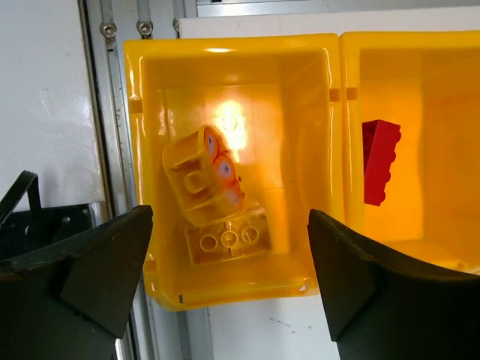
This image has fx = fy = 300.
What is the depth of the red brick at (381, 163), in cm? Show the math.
Real size ≈ 6.2 cm
Edges: (381, 120), (381, 202)
Size in the image = 202 − 120 = 82 px
Depth = focal length × real size ÷ size in the image = 300 × 6.2 ÷ 82 = 22.7 cm
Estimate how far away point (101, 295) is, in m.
0.100
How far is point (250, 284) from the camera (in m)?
0.210
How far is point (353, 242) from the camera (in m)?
0.098
